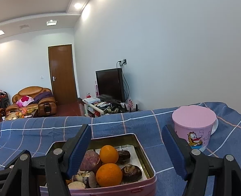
Q1. Which of these is closer to the viewer: the pink lidded cartoon cup @ x=195, y=126 or the pink rectangular tin @ x=124, y=192?
A1. pink rectangular tin

Q2. How far back from the lens is the purple round fruit @ x=90, y=161? Answer in centimetres.
A2. 20

Q3. the spot at pixel x=105, y=14 further than 300 cm from cam
Write 1 for yes and 0 for no.
A3. 0

